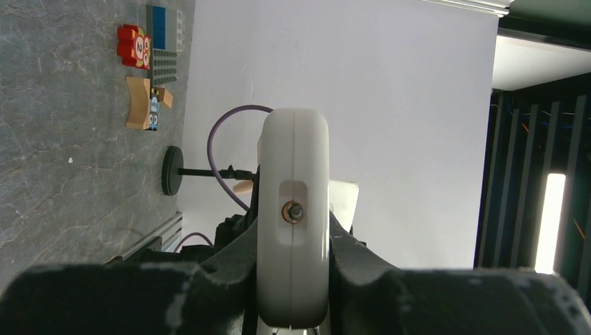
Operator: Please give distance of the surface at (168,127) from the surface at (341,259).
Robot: 0.659 meters
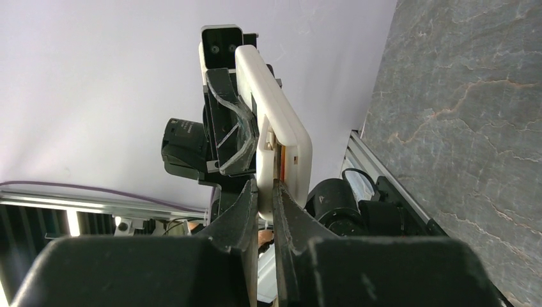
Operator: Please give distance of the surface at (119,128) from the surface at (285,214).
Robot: 0.702 meters
